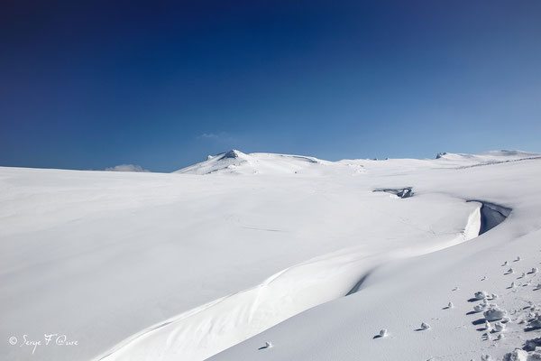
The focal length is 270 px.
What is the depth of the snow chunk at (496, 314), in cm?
274.0
